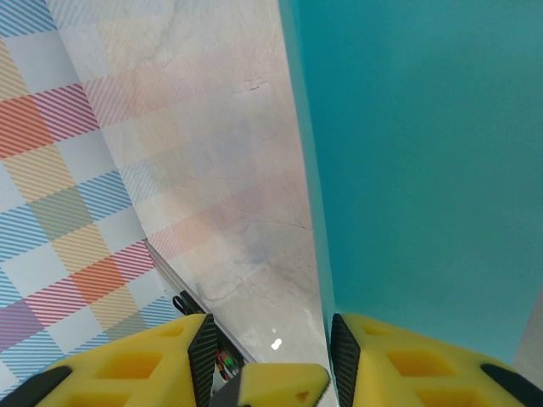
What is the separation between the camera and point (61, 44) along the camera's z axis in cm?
57.4

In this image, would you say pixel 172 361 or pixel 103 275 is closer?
pixel 172 361

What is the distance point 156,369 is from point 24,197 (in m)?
0.69

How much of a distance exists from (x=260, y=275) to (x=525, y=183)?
0.21m

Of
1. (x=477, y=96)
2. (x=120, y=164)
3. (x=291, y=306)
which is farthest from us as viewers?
(x=120, y=164)

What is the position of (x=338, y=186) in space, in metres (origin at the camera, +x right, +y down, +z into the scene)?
(0.032, -0.008, 0.153)

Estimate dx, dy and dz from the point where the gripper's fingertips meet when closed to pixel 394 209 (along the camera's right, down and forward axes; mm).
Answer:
(49, -33, 39)

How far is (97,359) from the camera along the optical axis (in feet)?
0.21

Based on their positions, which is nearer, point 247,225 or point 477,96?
point 477,96

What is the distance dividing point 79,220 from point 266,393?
65.9 cm

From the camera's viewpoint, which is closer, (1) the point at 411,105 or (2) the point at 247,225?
(1) the point at 411,105

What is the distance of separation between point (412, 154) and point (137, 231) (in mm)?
727

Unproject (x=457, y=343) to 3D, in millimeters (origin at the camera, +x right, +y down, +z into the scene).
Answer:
(78, 57, 135)

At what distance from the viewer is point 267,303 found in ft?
0.96

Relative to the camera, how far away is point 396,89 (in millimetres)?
109

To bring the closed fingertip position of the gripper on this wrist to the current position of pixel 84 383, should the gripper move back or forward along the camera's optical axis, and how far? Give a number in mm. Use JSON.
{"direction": "back", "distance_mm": 35}

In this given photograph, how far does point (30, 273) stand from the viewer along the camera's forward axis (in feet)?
2.11

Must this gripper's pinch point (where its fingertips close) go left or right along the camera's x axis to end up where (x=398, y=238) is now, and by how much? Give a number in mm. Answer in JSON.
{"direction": "right", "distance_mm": 52}

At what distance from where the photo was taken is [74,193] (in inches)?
25.57

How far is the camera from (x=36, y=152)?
59.4 cm

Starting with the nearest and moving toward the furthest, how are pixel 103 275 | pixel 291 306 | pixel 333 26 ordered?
pixel 333 26 → pixel 291 306 → pixel 103 275

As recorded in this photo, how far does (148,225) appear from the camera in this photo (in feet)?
2.04

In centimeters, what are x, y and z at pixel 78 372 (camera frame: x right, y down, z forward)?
(-3.5, 3.1, 6.1)

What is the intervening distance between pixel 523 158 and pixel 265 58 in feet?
0.36

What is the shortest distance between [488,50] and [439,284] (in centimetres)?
8.4

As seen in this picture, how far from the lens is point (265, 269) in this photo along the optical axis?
0.26 meters

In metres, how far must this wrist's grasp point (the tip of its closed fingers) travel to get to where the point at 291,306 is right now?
0.17
